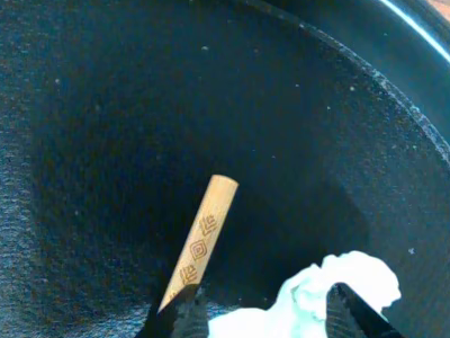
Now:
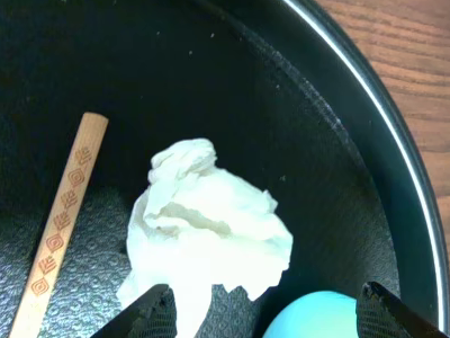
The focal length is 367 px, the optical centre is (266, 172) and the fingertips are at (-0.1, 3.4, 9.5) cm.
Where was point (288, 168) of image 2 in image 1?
[418, 240]
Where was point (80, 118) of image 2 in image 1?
[208, 180]
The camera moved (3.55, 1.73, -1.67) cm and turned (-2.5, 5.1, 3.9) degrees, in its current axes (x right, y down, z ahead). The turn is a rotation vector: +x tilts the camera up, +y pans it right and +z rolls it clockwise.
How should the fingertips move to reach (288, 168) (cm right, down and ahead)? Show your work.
In image 1: (418, 240)
Lens distortion: small
With the camera's turn undone = (418, 240) rotated by (2.5, -5.1, -3.9) degrees = (384, 213)
Parallax in x = 384 − 288 = 96 px
Pixels from centre = 384 − 266 = 118 px
Depth = (focal length × move right − pixels from centre × move ahead) / parallax = (367 × 3.55 − 118 × (-1.67)) / 96 = (1302.85 − (-197.06)) / 96 = 1499.91 / 96 = 15.6 cm
Right of the camera = (x − centre x) × depth / focal length = (288 − 266) × 15.6 / 367 = 0.9 cm
Down from the camera = (y − centre y) × depth / focal length = (168 − 172) × 15.6 / 367 = -0.2 cm
Offset = (right, down, depth) − fingertips = (0.9, -0.2, 15.6) − (-0.1, 3.4, 9.5) = (1.0, -3.6, 6.1) cm
Is that point where the fingertips would close? no
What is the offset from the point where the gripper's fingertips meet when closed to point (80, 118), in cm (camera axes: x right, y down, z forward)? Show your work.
In image 1: (208, 180)
Lens distortion: small
With the camera's turn undone = (208, 180) rotated by (2.5, -5.1, -3.9) degrees = (174, 169)
Parallax in x = 174 − 80 = 94 px
Pixels from centre = 174 − 266 = -92 px
Depth = (focal length × move right − pixels from centre × move ahead) / parallax = (367 × 3.55 − (-92) × (-1.67)) / 94 = (1302.85 − 153.64) / 94 = 1149.21 / 94 = 12.2 cm
Right of the camera = (x − centre x) × depth / focal length = (80 − 266) × 12.2 / 367 = -6.2 cm
Down from the camera = (y − centre y) × depth / focal length = (118 − 172) × 12.2 / 367 = -1.8 cm
Offset = (right, down, depth) − fingertips = (-6.2, -1.8, 12.2) − (-0.1, 3.4, 9.5) = (-6.1, -5.2, 2.7) cm
Is that point where the fingertips would close? no
